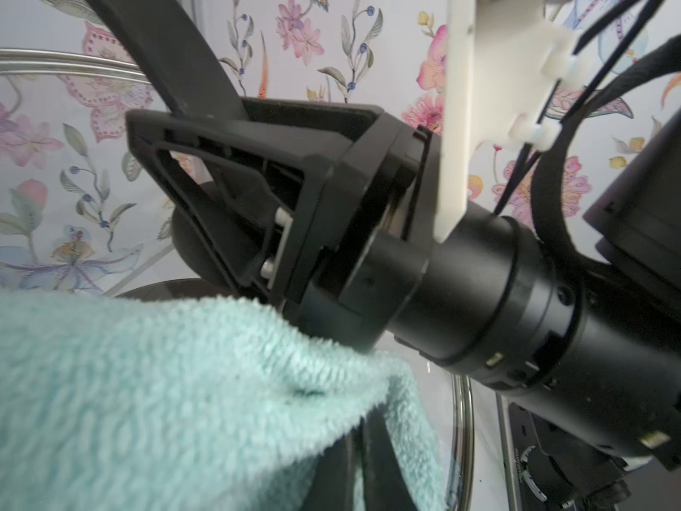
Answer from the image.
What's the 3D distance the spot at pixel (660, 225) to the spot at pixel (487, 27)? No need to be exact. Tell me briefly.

Around 3 inches.

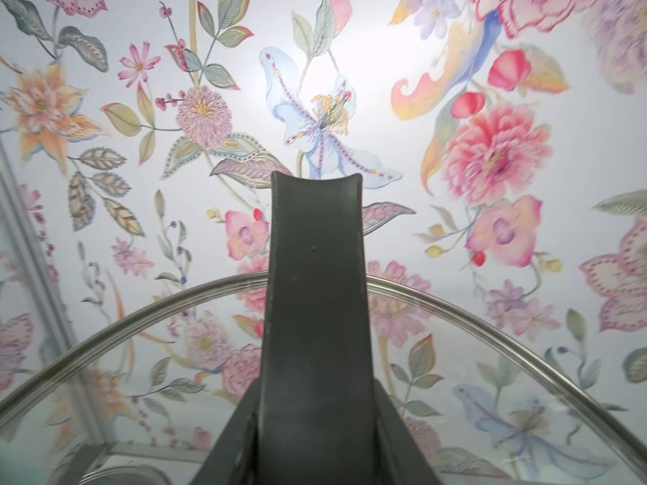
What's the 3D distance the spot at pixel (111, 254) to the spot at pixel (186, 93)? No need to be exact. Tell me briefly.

Around 14 inches.

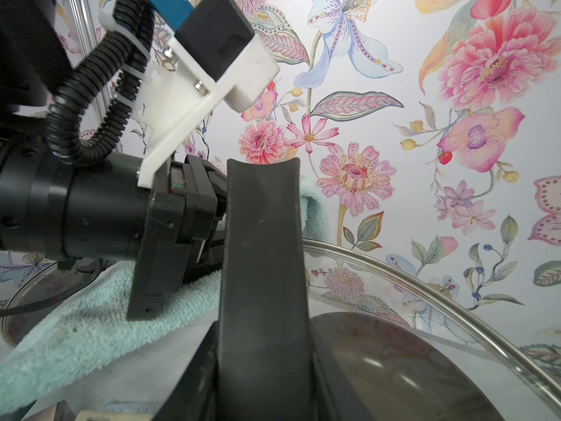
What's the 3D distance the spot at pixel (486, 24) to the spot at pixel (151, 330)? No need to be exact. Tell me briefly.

Around 21 inches.

